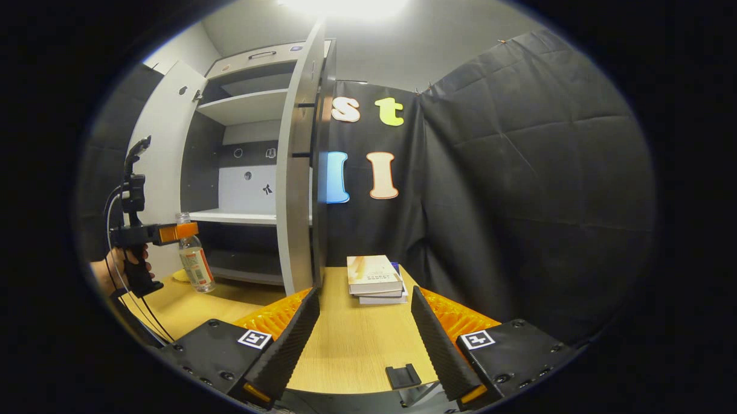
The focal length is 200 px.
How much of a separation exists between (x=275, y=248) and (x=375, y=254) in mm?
552

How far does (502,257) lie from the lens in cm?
60.8

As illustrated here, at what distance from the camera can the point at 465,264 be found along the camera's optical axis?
2.584 ft

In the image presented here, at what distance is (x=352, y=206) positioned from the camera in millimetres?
1006

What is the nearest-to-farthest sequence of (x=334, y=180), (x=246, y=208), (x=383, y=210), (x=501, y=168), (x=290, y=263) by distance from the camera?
(x=290, y=263) → (x=501, y=168) → (x=246, y=208) → (x=334, y=180) → (x=383, y=210)

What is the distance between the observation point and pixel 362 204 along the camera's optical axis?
1.024 meters

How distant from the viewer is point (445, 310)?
0.332 feet

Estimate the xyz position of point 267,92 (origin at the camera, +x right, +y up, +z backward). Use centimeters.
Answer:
(-30.6, 40.3, -43.1)

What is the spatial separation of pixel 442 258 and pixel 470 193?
0.416 metres

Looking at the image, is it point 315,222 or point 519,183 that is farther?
point 519,183

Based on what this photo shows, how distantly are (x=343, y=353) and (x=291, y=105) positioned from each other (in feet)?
1.994

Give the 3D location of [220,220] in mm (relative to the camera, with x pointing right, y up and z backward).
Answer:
(-449, -45, -457)

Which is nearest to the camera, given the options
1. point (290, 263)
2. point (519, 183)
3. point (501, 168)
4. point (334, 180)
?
point (290, 263)

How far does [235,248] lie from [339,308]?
547mm

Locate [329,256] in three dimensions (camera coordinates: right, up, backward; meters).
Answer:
(-0.208, -0.302, -0.984)

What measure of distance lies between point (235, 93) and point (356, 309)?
112.3 cm

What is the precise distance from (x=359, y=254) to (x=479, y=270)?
631 mm

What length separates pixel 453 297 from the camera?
816 mm

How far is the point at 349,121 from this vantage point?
1007 mm

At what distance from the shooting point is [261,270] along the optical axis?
1.882 ft

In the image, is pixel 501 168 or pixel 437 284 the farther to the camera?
pixel 437 284

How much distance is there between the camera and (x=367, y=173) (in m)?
1.034

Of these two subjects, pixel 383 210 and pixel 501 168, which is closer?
pixel 501 168
